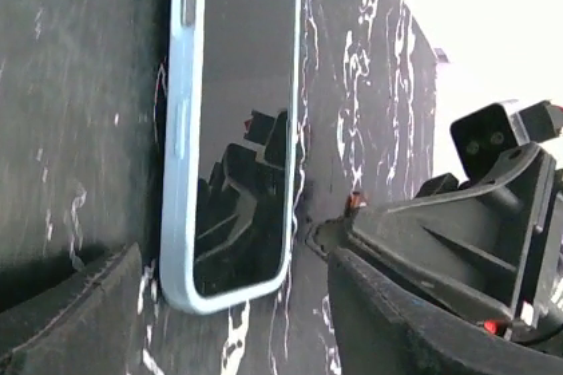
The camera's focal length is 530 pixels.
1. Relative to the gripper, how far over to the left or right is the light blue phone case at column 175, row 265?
Roughly 1.7 cm left for the light blue phone case at column 175, row 265.
